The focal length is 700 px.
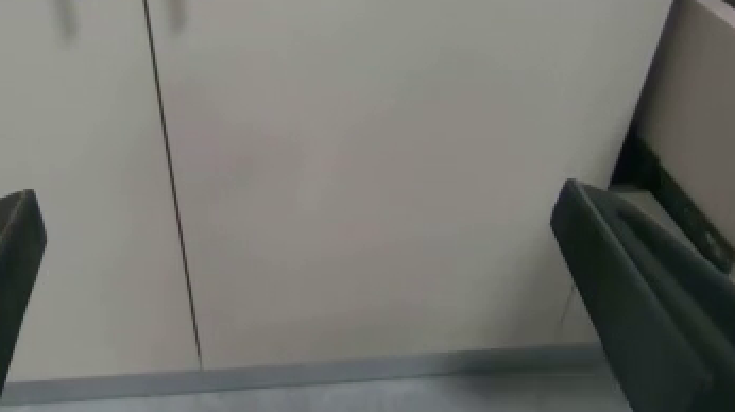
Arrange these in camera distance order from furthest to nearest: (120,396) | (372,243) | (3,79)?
(120,396), (372,243), (3,79)

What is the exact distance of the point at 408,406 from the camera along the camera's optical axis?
2.789 ft

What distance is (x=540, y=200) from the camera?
0.678 meters

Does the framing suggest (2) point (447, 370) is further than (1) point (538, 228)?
Yes

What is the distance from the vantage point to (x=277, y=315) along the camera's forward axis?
2.317 ft

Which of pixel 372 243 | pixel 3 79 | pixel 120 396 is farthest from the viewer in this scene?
pixel 120 396

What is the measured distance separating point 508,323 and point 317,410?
0.807 feet

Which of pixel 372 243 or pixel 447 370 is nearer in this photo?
pixel 372 243

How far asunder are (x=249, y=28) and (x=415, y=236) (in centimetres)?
26.5

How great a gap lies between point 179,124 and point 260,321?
0.824 feet

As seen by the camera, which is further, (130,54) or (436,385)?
(436,385)

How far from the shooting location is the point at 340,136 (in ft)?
1.921

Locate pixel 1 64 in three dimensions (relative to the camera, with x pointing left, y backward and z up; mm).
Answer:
(271, -481, 106)

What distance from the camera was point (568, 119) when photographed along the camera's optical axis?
62.4cm

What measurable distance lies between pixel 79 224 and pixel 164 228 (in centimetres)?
7.5

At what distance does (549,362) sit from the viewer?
2.950ft

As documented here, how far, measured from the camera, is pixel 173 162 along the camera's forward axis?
0.565 meters

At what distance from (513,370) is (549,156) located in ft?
1.151

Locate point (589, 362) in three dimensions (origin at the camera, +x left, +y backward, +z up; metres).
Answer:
(-0.271, -0.910, -0.195)

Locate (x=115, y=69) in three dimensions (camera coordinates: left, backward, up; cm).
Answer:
(18.9, -50.2, 10.4)

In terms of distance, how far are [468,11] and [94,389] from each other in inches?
23.50

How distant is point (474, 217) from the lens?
0.674 metres

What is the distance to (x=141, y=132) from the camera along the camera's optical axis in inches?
21.26
